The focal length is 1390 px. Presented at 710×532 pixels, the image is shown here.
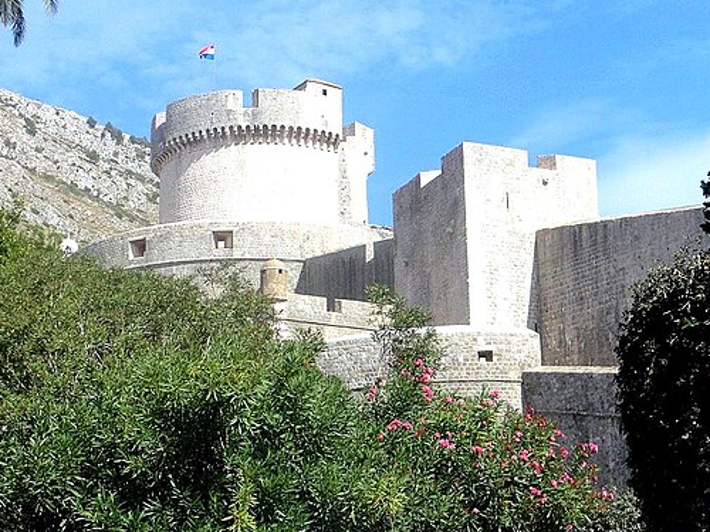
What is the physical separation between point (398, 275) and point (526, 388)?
1002cm

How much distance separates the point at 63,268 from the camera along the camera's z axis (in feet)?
75.3

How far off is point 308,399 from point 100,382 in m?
2.65

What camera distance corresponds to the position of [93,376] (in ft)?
51.2

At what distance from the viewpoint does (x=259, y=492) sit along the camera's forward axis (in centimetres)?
1303

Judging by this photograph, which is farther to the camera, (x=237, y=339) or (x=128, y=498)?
(x=237, y=339)

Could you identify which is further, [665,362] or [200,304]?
[200,304]

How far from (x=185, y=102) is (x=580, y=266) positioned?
60.8 feet

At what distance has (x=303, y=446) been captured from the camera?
13.9 metres

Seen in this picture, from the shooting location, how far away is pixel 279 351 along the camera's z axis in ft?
52.9

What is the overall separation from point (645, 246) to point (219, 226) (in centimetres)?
1369

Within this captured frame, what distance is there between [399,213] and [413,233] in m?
1.17

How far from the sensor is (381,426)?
16.3 meters

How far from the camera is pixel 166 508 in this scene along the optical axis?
13.0 metres

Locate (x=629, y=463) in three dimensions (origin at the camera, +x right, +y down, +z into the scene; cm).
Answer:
(325, 233, 1645)

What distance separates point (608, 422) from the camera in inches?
974

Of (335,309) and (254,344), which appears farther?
(335,309)

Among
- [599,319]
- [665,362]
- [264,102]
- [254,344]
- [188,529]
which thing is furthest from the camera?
[264,102]

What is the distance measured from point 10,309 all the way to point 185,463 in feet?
20.4

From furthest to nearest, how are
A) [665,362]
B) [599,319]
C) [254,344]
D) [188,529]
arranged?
[599,319] → [254,344] → [665,362] → [188,529]

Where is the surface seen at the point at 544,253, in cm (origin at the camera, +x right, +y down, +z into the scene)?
(441, -30, 3227)

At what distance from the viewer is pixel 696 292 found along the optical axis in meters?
15.8

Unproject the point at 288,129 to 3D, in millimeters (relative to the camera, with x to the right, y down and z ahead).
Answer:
(-2114, -4364, 44288)
